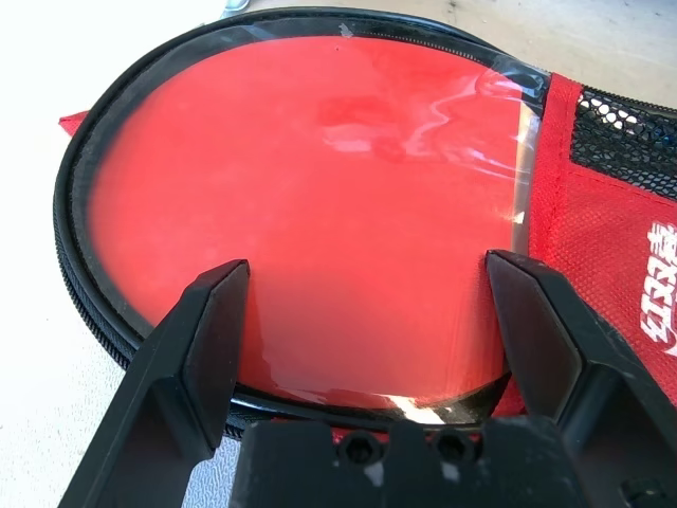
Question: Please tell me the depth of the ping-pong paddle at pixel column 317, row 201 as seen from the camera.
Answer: around 140 mm

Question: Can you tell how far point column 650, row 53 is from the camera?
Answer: around 212 mm

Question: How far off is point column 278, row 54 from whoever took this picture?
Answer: around 180 mm

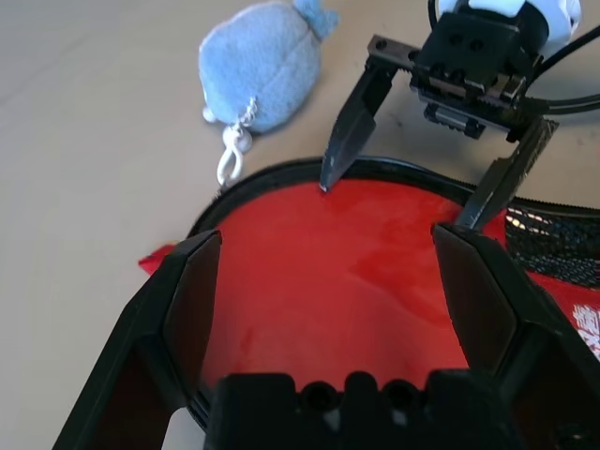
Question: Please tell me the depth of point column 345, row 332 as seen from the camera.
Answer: around 183 mm

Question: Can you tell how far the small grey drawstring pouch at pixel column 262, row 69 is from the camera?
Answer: around 268 mm

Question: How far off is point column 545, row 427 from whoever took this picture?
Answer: around 72 mm

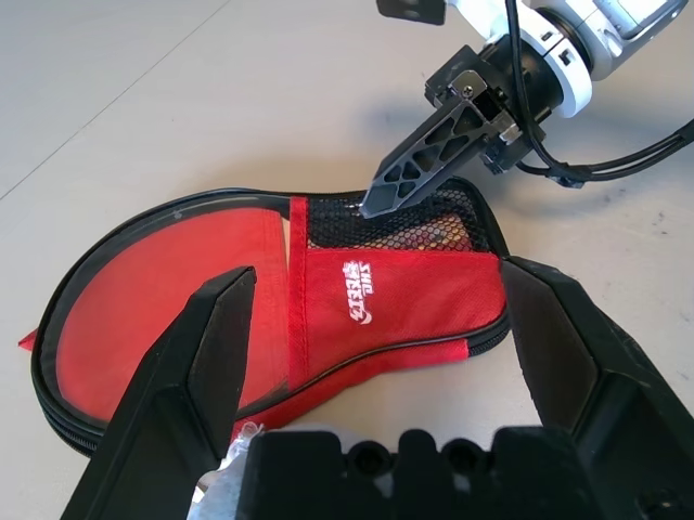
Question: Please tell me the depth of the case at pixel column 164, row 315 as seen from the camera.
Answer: around 273 mm

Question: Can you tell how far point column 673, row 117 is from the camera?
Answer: around 340 mm

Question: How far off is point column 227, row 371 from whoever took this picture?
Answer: around 99 mm

